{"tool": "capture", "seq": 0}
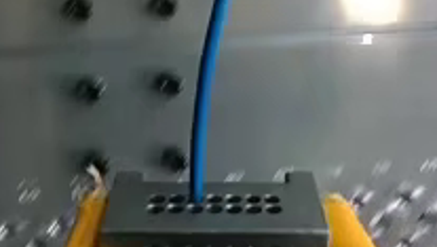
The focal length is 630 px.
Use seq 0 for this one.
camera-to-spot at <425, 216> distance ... 0.266m
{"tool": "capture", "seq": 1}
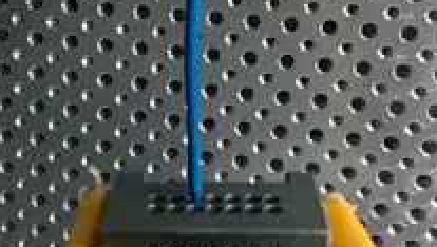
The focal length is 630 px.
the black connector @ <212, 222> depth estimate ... 0.115m
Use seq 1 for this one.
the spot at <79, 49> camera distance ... 0.352m
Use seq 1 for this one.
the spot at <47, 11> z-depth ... 0.347m
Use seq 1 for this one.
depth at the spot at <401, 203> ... 0.356m
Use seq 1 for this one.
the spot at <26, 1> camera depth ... 0.347m
